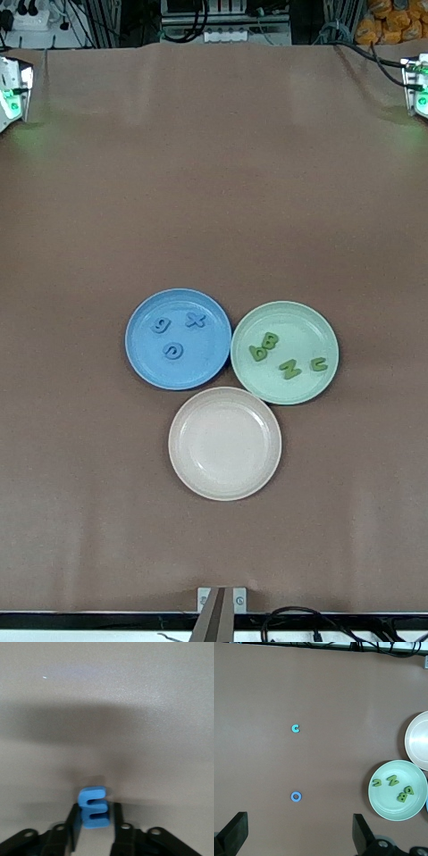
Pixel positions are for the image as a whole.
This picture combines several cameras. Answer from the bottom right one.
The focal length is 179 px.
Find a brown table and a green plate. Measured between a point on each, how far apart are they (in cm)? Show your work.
Brown table: pixel (231, 697), depth ≈ 55.9 cm
Green plate: pixel (383, 801), depth ≈ 58.7 cm
Gap in the image plane ≈ 59.3 cm
Depth gap = 58.7 - 55.9 = 2.8 cm
Total distance = √(gap in the image plane² + depth gap²) = √(59.3² + 2.8²) = 59.4 cm
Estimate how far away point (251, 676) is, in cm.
55.9
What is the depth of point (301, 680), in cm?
56.7
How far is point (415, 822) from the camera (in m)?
0.60
